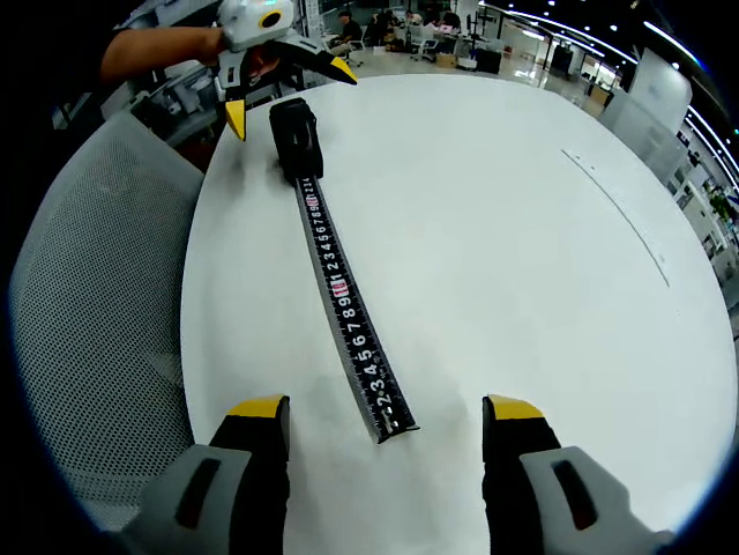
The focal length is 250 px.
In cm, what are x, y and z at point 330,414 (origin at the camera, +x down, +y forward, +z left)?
(8.1, 13.8, 3.1)

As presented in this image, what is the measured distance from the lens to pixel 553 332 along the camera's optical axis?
0.504 ft

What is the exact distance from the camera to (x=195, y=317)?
16.7cm

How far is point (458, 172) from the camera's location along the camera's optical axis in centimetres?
22.6

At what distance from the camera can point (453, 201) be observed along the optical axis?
20.8 cm

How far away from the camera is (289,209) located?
0.691ft

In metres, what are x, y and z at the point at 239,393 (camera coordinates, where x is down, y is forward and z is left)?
(0.077, 0.143, 0.100)

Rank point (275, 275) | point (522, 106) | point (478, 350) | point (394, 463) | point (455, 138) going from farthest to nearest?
1. point (522, 106)
2. point (455, 138)
3. point (275, 275)
4. point (478, 350)
5. point (394, 463)

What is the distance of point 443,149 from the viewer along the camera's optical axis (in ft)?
0.803

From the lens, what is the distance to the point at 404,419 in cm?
12.2

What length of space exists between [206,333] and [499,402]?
0.208 metres

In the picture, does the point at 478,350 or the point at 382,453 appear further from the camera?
the point at 478,350

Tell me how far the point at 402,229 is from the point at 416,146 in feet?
0.420

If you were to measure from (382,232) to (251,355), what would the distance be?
5.46 inches

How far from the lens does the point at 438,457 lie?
0.406 ft

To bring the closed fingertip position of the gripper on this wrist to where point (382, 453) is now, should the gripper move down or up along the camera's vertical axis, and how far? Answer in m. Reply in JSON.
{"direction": "down", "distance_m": 0.042}

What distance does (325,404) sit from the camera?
0.463 feet

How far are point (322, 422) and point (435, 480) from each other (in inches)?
3.26

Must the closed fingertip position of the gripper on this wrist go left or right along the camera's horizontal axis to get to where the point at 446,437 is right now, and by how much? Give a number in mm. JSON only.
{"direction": "right", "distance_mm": 38}

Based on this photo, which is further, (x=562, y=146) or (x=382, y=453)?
(x=562, y=146)

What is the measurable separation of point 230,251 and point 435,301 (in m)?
0.184

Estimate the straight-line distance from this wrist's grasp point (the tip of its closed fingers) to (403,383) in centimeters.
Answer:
2.3

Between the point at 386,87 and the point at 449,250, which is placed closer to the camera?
the point at 449,250

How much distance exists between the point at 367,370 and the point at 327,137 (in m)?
0.275

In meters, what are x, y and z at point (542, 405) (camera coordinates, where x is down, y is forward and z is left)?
(0.085, 0.132, -0.116)

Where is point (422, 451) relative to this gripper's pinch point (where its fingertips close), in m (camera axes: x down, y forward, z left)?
(0.041, 0.001, -0.022)

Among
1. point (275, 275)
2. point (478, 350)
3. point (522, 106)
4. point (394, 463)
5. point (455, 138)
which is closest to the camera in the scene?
point (394, 463)
